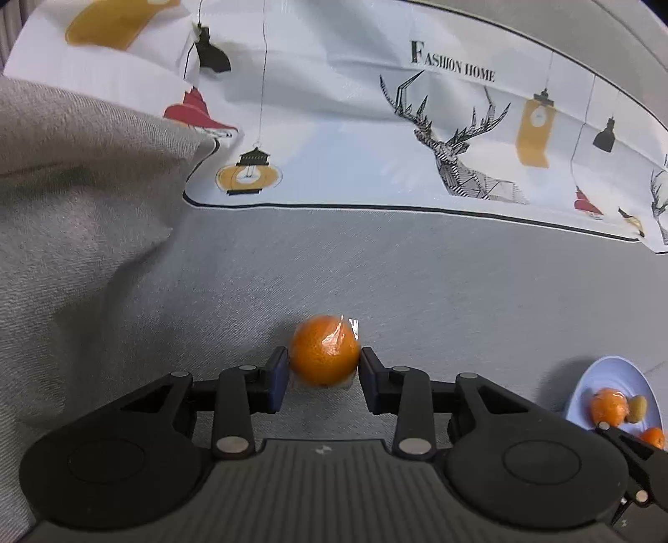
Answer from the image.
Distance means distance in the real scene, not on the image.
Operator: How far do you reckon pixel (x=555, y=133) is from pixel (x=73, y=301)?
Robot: 0.572 m
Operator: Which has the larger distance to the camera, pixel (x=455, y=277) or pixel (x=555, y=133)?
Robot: pixel (x=555, y=133)
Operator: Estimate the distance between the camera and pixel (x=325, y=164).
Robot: 0.315 m
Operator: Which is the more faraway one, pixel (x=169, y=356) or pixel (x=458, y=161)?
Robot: pixel (x=458, y=161)
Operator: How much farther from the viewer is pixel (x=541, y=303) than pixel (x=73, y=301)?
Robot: 0.148 m
